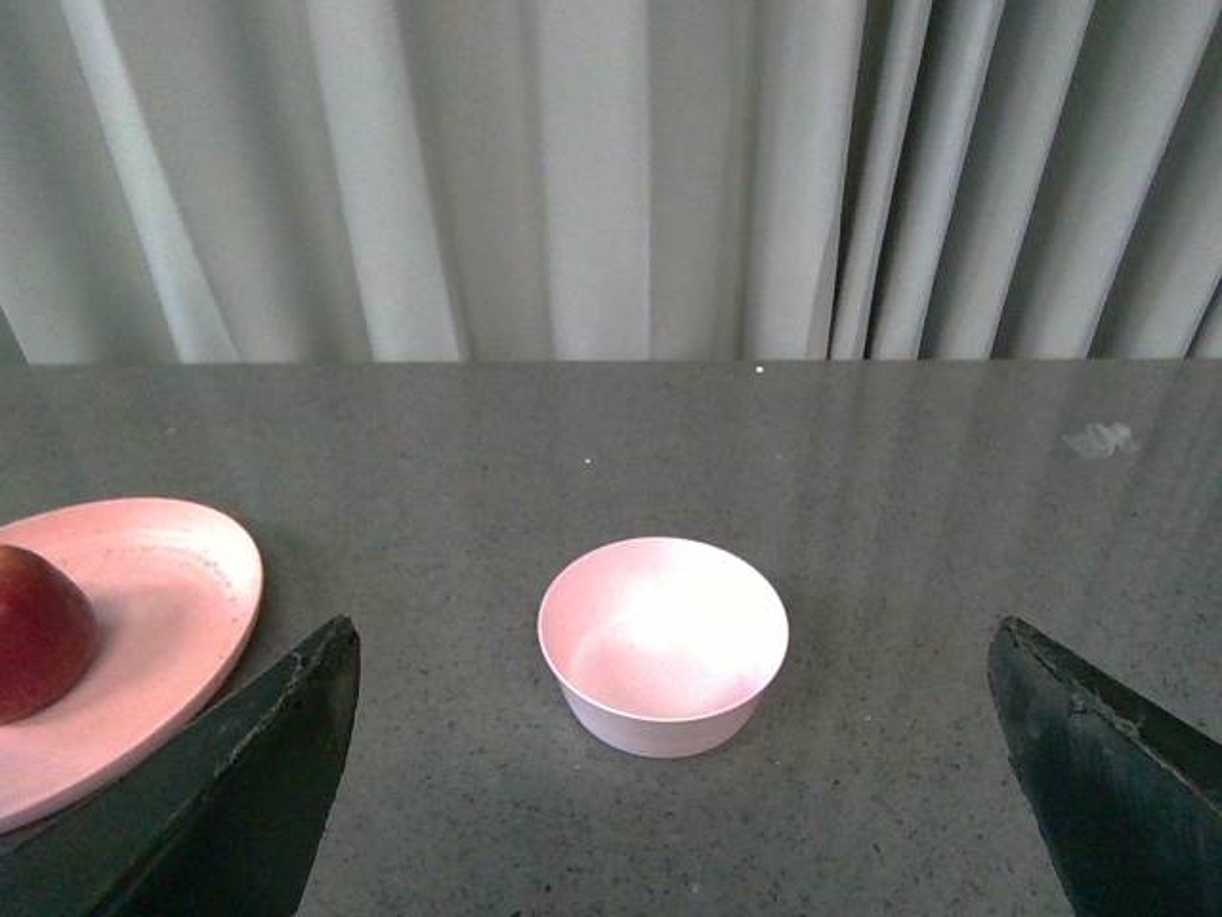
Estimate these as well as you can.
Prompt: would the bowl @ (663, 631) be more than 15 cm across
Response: no

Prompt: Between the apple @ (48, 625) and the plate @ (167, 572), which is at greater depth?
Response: Looks like the plate.

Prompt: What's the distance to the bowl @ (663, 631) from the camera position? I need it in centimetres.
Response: Estimated at 42.1 cm.

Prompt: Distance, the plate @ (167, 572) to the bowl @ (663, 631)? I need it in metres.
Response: Roughly 0.305 m.

